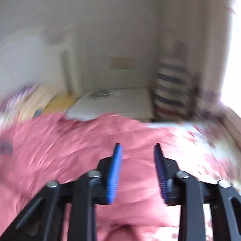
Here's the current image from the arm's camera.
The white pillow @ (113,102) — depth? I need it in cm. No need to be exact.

Close to 87 centimeters.

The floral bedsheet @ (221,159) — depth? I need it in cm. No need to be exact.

Close to 23 centimeters.

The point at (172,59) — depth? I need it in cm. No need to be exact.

Close to 62 centimeters.

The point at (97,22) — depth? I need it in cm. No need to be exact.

Close to 81 centimeters.

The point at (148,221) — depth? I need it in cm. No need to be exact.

Close to 14 centimeters.

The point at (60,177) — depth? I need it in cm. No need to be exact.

Close to 23 centimeters.

